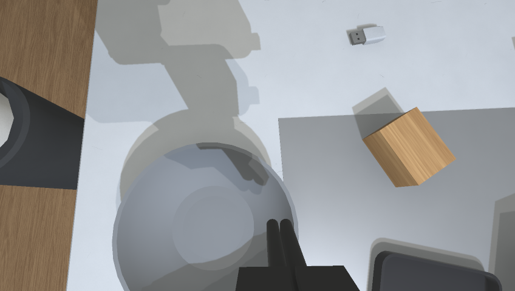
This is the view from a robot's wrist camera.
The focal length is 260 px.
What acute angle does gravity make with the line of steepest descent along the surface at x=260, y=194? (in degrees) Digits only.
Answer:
43
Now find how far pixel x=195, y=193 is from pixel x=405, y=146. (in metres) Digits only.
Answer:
0.175
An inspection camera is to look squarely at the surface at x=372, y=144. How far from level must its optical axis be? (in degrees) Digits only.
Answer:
0
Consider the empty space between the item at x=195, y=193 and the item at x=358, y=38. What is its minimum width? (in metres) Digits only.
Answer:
0.157
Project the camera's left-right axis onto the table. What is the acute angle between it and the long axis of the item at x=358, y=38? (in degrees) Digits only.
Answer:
13
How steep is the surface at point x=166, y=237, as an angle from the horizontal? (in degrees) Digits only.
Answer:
37
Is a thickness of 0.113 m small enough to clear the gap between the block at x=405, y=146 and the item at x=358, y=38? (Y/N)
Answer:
N
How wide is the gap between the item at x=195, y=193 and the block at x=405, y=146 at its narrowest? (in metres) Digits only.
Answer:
0.091
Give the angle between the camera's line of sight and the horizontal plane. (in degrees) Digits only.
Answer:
78
